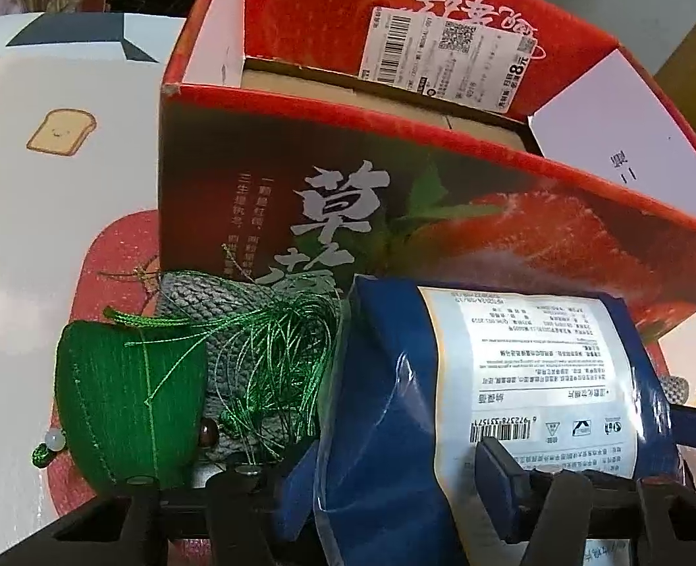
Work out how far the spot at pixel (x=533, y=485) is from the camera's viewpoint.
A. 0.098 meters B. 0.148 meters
A

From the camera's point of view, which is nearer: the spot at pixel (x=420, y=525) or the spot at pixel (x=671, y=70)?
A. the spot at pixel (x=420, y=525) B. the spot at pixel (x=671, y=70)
A

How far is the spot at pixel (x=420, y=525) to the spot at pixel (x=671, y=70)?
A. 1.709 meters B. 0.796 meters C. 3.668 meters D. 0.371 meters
B

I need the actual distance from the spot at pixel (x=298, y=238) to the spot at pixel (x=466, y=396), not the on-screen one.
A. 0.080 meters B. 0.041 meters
A

